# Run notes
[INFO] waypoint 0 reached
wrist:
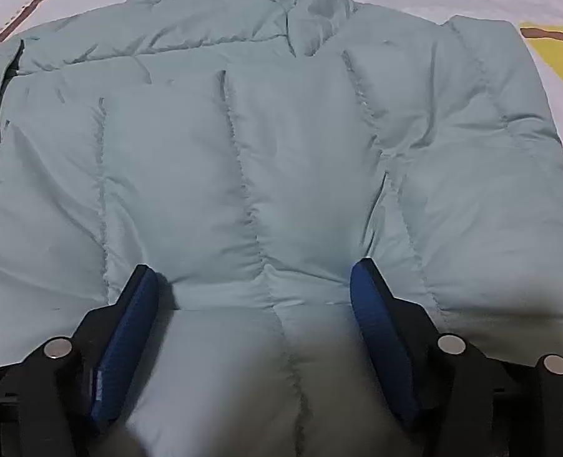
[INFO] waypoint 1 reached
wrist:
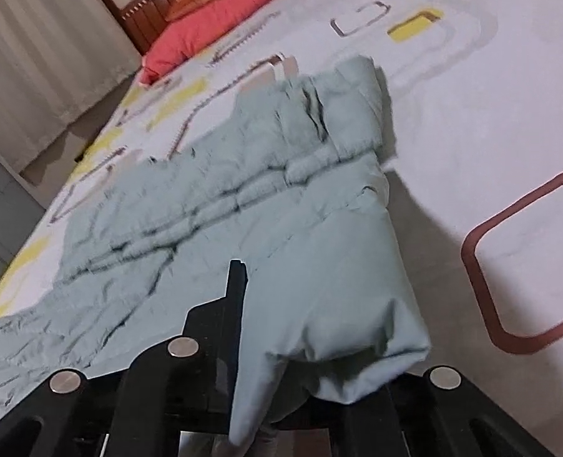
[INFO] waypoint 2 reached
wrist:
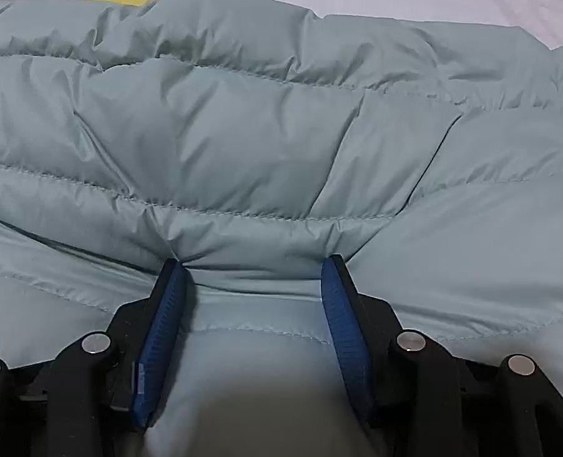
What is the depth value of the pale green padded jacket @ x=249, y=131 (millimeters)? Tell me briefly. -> About 117 mm from the camera.
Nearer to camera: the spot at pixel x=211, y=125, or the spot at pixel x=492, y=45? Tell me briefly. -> The spot at pixel x=211, y=125, I think.
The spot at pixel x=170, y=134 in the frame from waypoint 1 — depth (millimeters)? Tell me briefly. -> Approximately 751 mm.
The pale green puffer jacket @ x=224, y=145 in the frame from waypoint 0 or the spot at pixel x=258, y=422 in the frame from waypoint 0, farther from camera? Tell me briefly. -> The pale green puffer jacket @ x=224, y=145 in the frame from waypoint 0, I'd say.
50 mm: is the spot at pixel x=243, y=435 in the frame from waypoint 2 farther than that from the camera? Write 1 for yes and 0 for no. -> 1
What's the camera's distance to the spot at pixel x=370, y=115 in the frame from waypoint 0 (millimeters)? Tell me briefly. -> The camera is 136 mm from the spot at pixel x=370, y=115 in the frame from waypoint 0.
